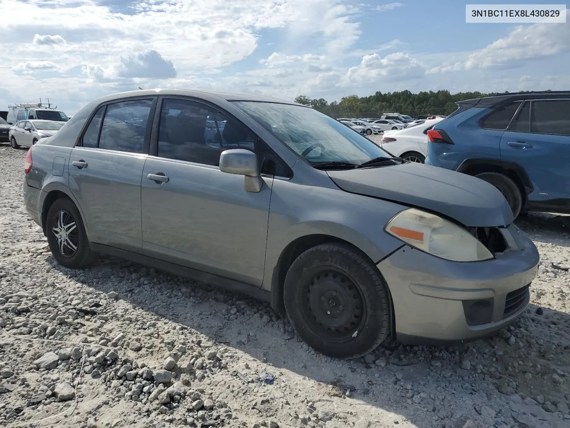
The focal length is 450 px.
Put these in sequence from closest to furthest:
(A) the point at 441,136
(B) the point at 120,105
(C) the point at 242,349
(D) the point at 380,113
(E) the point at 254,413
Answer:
(E) the point at 254,413
(C) the point at 242,349
(B) the point at 120,105
(A) the point at 441,136
(D) the point at 380,113

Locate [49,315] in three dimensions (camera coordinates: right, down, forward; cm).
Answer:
(-176, 76, 339)

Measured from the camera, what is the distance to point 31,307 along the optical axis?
11.6ft

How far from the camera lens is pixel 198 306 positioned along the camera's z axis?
3611 millimetres

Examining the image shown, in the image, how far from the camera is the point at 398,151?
8508 mm

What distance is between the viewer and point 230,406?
244 cm

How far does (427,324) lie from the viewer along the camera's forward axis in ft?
8.36

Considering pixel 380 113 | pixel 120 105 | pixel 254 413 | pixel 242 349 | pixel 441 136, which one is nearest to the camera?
pixel 254 413

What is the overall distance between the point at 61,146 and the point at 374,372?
351 cm

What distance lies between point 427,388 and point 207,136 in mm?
2276

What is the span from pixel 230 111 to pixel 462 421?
245 centimetres

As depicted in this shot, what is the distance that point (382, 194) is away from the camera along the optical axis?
2725mm

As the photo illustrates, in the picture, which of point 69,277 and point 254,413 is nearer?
point 254,413

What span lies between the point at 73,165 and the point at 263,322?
2.30 metres

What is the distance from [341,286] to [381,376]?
593mm

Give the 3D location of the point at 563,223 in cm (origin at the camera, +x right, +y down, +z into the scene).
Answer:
(405, 14, 661)

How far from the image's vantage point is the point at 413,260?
8.18 ft

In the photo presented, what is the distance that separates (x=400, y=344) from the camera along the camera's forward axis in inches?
121

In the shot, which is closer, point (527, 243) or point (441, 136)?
point (527, 243)

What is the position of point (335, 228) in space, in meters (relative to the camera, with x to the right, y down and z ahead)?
(0.30, 0.09, 2.71)

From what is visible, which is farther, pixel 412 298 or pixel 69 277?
pixel 69 277

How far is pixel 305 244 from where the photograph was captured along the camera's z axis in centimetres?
298

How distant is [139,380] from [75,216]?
214cm
